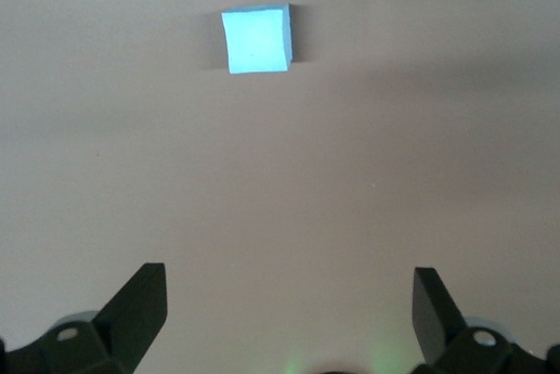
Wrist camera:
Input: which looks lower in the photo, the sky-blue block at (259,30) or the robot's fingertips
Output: the robot's fingertips
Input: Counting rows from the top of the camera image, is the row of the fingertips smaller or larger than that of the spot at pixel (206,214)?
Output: larger
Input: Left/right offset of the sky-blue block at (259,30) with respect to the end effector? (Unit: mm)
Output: left by 46 mm
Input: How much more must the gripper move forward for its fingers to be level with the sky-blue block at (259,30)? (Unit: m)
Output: 0.257 m
